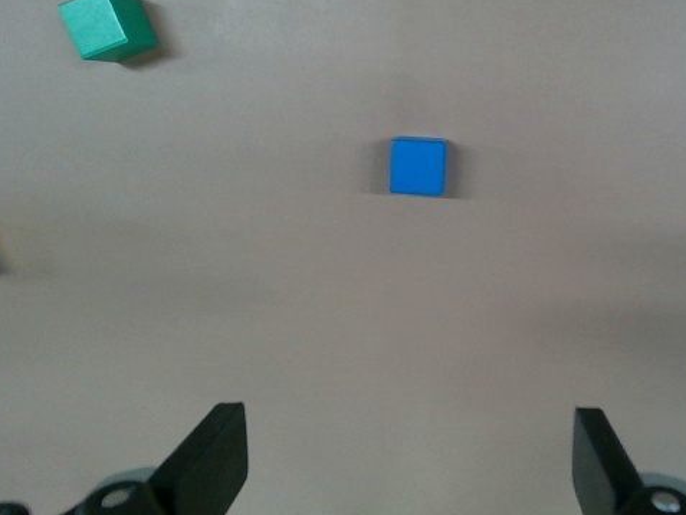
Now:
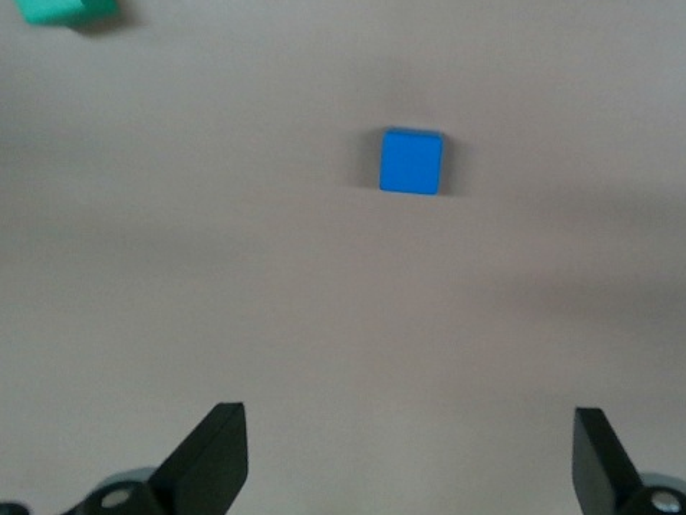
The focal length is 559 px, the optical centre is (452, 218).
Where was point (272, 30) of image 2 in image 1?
[291, 55]
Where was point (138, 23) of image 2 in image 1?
[175, 55]
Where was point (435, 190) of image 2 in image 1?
[440, 191]
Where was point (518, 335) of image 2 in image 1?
[528, 331]
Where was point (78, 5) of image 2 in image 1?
[124, 41]
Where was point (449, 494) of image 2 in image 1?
[469, 491]
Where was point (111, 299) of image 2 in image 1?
[151, 306]
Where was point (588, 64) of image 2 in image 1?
[579, 70]
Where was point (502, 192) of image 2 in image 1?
[505, 193]
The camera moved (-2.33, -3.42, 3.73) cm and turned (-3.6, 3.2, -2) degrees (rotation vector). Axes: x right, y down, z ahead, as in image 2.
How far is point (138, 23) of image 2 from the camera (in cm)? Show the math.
Same point in image 1: (175, 55)
Lens distortion: small
Without the rotation = (175, 55) rotated by (3.6, -3.2, 2) degrees = (135, 0)
Parallax in y = 0 - 23 = -23 px
Pixels from centre = 0 - 218 = -218 px
Depth = (focal length * move down - pixels from centre * move ahead) / parallax = (559 * (-3.42) - (-218) * 3.73) / (-23) = (-1911.78 - (-813.14)) / (-23) = -1098.64 / (-23) = 47.8 cm
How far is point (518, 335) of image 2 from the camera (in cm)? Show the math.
Same point in image 1: (528, 331)
Lens distortion: small
Without the rotation = (528, 331) rotated by (3.6, -3.2, 2) degrees = (492, 296)
Parallax in y = 296 - 335 = -39 px
Pixels from centre = 296 - 218 = 78 px
Depth = (focal length * move down - pixels from centre * move ahead) / parallax = (559 * (-3.42) - 78 * 3.73) / (-39) = (-1911.78 - 290.94) / (-39) = -2202.72 / (-39) = 56.5 cm
